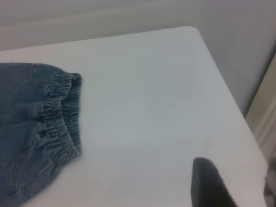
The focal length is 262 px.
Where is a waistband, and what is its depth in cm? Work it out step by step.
Location: (64, 116)
Opposite edges: (43, 118), (77, 119)
Apparent span = sqrt((77 - 43)^2 + (119 - 118)^2) = 34 px
Physical span ≈ 7.1 cm
Depth = focal length * physical span / apparent span = 262 * 7.1 / 34 = 54.7 cm
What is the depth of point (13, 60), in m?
0.704
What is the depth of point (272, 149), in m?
1.041
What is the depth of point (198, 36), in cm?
70.2
